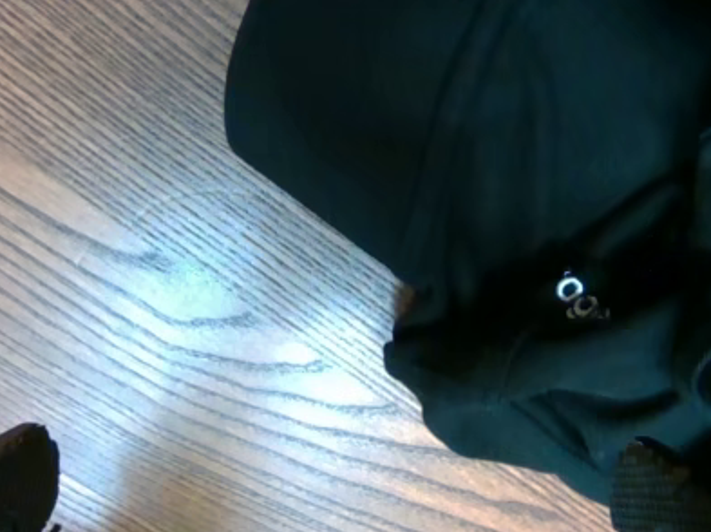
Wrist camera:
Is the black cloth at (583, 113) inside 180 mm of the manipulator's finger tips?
Yes.
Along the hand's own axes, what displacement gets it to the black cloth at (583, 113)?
67 mm right, 36 mm up and 88 mm forward.
